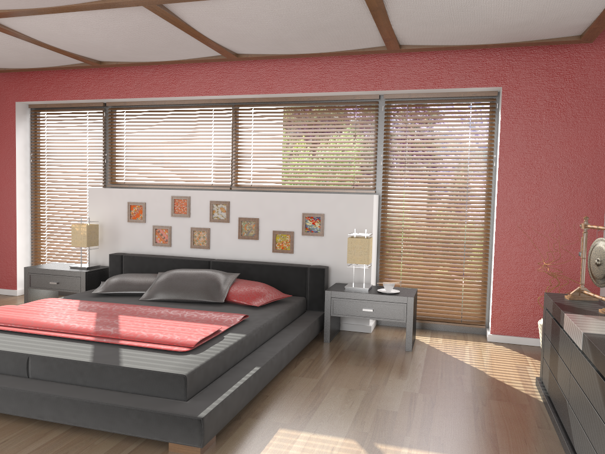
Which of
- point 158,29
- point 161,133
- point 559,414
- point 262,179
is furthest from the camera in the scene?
point 161,133

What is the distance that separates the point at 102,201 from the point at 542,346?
13.6 ft

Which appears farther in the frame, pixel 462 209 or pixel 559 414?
pixel 462 209

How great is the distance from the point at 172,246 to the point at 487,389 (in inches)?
123

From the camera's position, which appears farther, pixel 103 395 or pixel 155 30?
pixel 155 30

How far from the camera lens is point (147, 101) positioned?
5.35 metres

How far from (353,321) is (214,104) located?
2.51m

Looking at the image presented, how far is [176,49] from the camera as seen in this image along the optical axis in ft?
14.1

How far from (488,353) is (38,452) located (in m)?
3.11

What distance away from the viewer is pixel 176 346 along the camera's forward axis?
114 inches

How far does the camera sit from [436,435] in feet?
8.58

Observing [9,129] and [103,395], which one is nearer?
[103,395]

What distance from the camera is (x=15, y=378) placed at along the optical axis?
2.74 metres

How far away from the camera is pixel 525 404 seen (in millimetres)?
3045

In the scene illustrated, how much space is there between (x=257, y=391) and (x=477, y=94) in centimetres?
309

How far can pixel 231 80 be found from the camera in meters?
4.92

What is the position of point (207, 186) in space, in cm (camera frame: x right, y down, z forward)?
(-95, -41, 527)

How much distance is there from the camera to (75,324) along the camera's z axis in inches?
125

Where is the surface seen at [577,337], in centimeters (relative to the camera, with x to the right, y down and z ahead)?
(126, 51, 240)

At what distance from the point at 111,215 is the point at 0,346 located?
2.49 meters

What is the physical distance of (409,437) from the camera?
2594 millimetres

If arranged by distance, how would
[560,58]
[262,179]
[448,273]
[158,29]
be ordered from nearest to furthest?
1. [158,29]
2. [560,58]
3. [448,273]
4. [262,179]

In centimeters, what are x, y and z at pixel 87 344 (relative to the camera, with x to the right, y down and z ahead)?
(-121, 66, 295)
